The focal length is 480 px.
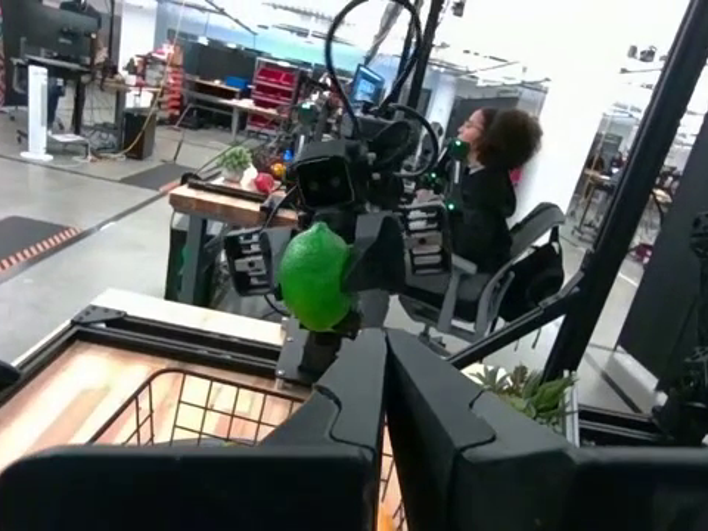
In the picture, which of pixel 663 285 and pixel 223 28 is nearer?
pixel 663 285

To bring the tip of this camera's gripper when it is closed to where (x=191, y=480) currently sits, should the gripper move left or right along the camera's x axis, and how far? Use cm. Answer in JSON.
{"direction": "left", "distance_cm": 2.1}

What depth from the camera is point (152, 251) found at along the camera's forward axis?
326.6 centimetres

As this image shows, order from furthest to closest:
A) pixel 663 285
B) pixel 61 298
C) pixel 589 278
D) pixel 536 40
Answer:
pixel 536 40
pixel 663 285
pixel 61 298
pixel 589 278

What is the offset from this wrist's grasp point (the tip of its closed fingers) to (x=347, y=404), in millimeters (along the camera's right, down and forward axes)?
(-10, 0, -41)

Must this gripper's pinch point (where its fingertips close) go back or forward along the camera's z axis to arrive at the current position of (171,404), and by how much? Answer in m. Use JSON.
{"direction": "forward", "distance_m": 0.508}

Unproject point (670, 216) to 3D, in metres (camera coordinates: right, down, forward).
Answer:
(2.045, -0.319, 3.088)

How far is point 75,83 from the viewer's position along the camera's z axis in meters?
4.929

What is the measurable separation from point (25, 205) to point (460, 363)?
3.897 m

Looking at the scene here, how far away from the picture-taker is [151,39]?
495.9 cm

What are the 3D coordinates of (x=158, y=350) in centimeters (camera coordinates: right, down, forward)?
(-29.3, 12.7, 71.0)

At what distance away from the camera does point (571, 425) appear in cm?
67.0

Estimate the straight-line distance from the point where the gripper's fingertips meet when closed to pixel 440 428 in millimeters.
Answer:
46

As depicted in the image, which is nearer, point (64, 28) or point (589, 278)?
point (589, 278)

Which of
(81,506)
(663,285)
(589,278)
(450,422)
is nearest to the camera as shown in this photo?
(81,506)

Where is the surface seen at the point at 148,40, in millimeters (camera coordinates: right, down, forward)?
(-2157, -2359, 4965)

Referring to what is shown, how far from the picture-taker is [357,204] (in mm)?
405

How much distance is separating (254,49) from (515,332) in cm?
510.2

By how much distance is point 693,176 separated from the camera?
2.968 metres

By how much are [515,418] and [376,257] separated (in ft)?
1.024

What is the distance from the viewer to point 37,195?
3796 millimetres

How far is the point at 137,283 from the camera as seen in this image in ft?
9.138

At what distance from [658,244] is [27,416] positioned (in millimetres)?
3519

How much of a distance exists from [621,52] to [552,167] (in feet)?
3.842

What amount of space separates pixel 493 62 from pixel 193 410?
16.377ft

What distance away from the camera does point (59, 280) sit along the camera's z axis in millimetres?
2614

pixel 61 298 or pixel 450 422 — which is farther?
pixel 61 298
